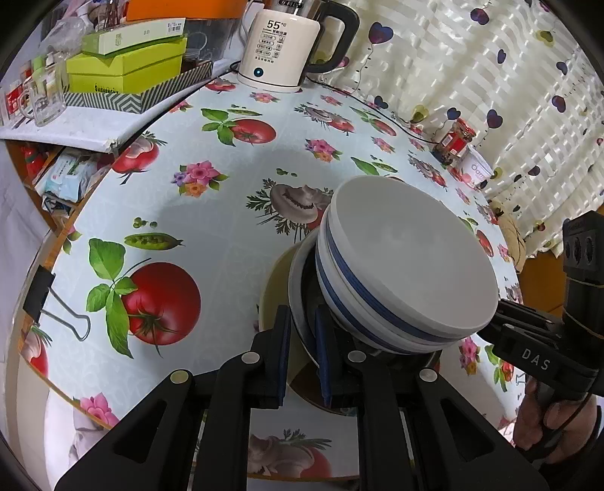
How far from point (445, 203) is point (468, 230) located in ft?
1.004

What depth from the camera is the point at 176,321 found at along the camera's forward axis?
0.495 ft

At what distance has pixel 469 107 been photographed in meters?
0.444

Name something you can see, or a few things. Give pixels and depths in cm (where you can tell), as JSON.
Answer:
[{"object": "kettle", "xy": [278, 49]}, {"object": "worktop", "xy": [212, 181], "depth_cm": 22.4}]

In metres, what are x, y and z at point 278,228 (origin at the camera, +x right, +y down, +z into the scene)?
(-0.021, -0.024, 0.222)

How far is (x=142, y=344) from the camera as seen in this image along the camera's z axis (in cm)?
13.3

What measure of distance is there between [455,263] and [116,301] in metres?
0.247

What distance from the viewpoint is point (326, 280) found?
4.25 inches

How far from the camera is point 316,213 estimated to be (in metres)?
0.247

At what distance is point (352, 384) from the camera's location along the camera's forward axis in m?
0.068

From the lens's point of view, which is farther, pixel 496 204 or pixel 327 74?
pixel 496 204

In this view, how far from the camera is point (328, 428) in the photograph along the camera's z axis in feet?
0.472

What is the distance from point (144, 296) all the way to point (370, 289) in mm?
164

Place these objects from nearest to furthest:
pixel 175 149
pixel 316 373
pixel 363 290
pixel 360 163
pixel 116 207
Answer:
pixel 363 290, pixel 316 373, pixel 116 207, pixel 175 149, pixel 360 163

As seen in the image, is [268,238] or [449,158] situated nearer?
[268,238]

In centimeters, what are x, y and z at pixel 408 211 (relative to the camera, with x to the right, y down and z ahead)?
(7.3, -2.8, 14.3)

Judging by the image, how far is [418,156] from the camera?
0.455 m

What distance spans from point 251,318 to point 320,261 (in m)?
0.090
